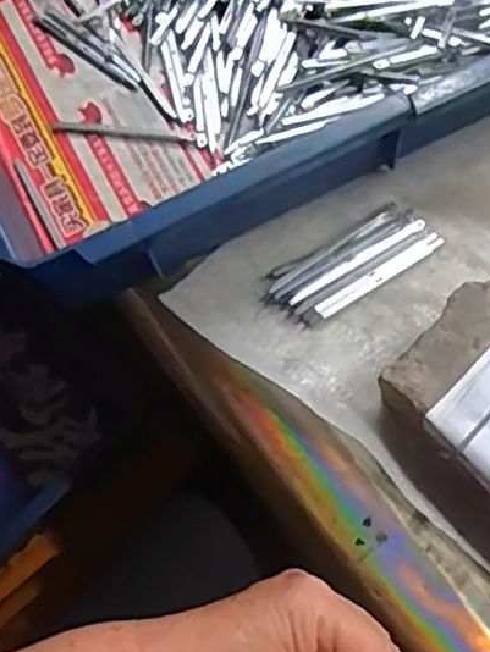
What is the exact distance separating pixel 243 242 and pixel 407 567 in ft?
0.65

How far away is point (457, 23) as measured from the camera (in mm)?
442

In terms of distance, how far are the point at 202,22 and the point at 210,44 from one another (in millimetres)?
16

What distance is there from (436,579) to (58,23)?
40.2 cm

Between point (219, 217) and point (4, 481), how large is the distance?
0.40 metres

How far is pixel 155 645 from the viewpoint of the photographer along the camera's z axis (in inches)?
12.33

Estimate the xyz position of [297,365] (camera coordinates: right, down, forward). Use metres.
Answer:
(0.029, 0.021, 0.415)

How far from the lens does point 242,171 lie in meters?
0.38

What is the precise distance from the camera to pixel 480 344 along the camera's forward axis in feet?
1.23

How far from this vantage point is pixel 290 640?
0.31 metres

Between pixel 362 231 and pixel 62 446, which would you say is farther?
pixel 62 446

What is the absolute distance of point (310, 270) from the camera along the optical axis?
1.419 feet

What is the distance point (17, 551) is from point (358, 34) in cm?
48.8

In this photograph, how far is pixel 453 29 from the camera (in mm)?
443

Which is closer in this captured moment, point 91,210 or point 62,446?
point 91,210

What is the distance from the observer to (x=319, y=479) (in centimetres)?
40.9

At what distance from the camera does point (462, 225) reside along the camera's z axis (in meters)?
0.44

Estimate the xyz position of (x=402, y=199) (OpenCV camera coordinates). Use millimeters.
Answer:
(91, -73, 444)

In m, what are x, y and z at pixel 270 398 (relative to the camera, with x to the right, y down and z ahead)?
(0.015, 0.039, 0.420)

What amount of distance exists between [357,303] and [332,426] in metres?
0.07
